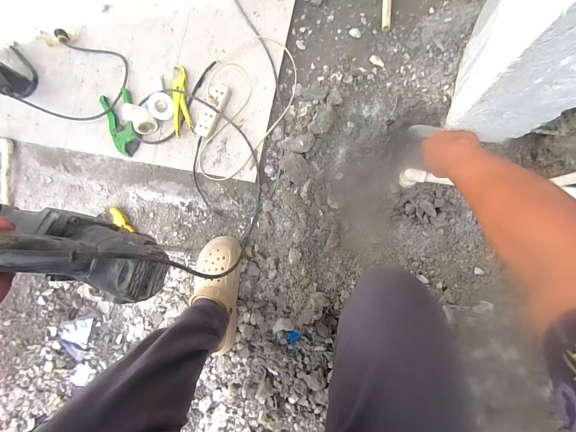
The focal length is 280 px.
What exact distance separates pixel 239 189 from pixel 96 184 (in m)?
0.451

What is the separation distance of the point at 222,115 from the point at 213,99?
4.8 centimetres

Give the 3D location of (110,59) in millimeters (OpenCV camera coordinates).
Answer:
(-527, -465, 821)

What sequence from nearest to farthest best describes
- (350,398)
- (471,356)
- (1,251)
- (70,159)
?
(1,251) → (350,398) → (471,356) → (70,159)

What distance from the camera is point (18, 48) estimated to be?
86.1 cm

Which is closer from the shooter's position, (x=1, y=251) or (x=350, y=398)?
(x=1, y=251)

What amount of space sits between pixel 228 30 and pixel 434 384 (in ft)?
3.013

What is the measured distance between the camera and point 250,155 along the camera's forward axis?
28.28 inches

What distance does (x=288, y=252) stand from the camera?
2.204 feet

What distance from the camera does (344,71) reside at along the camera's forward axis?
0.720 metres

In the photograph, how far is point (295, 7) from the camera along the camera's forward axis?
0.753m

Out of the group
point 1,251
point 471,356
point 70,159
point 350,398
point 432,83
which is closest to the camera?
point 1,251

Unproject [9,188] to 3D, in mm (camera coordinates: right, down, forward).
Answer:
(-861, -84, 853)

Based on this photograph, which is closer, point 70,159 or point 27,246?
point 27,246

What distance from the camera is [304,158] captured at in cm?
68.3

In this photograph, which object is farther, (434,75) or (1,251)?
(434,75)

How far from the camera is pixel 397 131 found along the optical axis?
760 mm

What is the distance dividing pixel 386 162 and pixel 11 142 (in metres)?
1.099

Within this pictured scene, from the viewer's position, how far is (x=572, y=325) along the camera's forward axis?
19.5 centimetres

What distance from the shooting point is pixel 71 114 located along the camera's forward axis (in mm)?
817

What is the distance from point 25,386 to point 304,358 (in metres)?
0.803

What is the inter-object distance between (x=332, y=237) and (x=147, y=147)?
22.23 inches

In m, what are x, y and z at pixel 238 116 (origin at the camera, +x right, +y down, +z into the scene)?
(-0.133, -0.266, 0.736)
